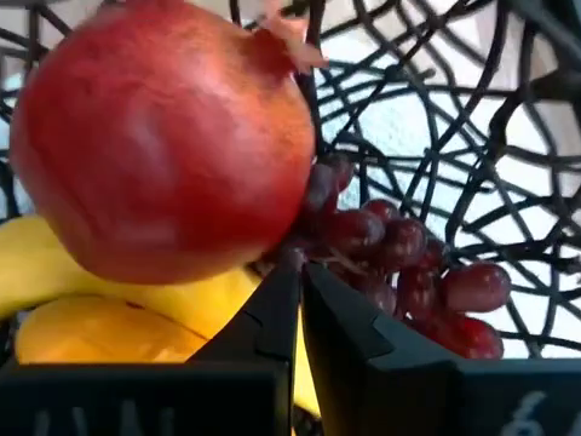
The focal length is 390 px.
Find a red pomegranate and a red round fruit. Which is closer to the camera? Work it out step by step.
Red pomegranate: pixel (162, 132), depth ≈ 9.2 cm
Red round fruit: pixel (477, 284), depth ≈ 14.9 cm
Comparison: 9.2 < 14.9
Closer: red pomegranate
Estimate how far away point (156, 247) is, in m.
0.106
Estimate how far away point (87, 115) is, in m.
0.092
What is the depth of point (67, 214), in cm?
10.4
